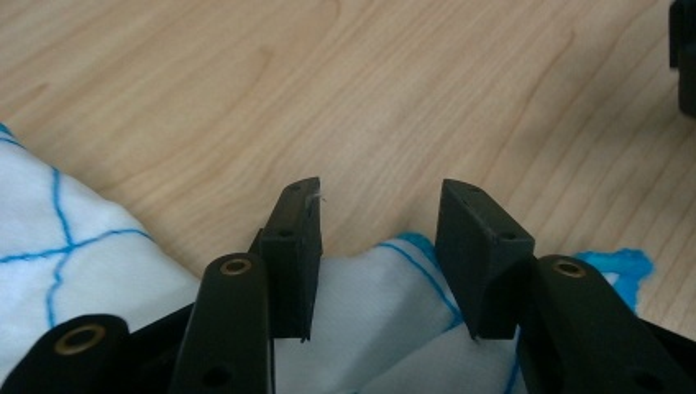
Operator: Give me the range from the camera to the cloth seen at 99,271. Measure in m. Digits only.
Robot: 0.102
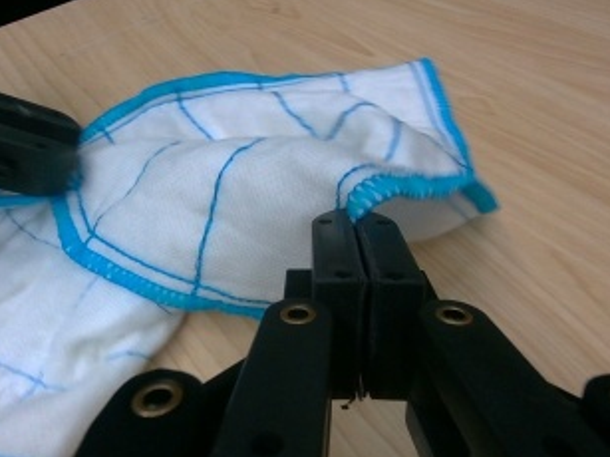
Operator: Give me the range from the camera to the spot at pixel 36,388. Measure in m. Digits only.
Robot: 0.133
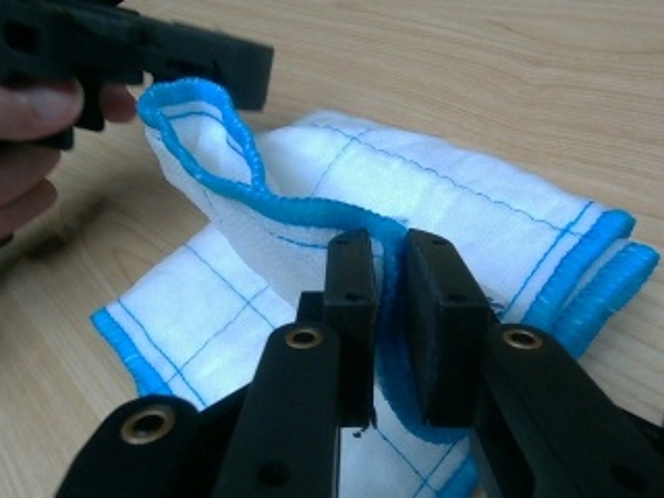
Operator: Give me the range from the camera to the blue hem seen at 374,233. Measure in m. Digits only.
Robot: 0.103
